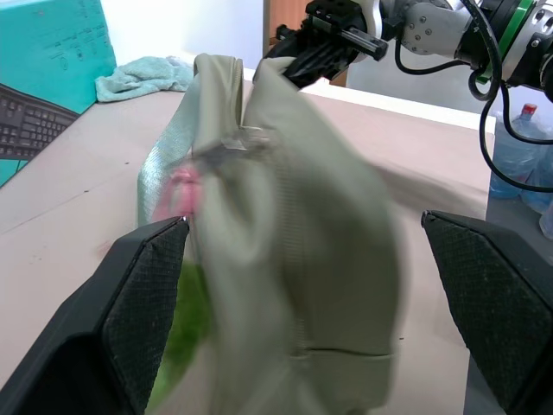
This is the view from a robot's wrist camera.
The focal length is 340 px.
Which is closest to the camera between the pink clasp at <182, 186> and pixel <451, 118>?
Answer:
The pink clasp at <182, 186>
Need the closer of pixel <23, 23> and pixel <169, 221> to the camera.
Answer:
Pixel <169, 221>
Looking at this photo, what's the depth of pixel <544, 284>?
Answer:
6.1 centimetres
How much distance separates the camera from pixel <302, 84>?
Answer:
27.2 centimetres
